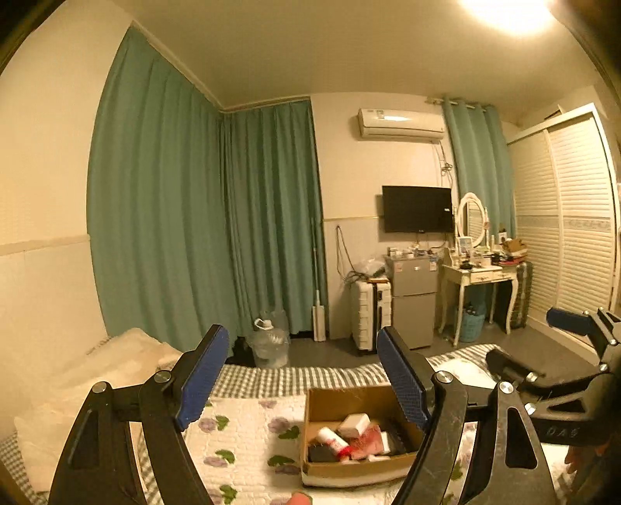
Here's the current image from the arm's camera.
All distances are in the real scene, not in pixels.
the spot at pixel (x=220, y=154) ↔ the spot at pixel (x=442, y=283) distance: 2.49 m.
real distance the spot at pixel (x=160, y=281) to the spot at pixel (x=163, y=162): 0.72 m.
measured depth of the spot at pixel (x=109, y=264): 0.82 m.
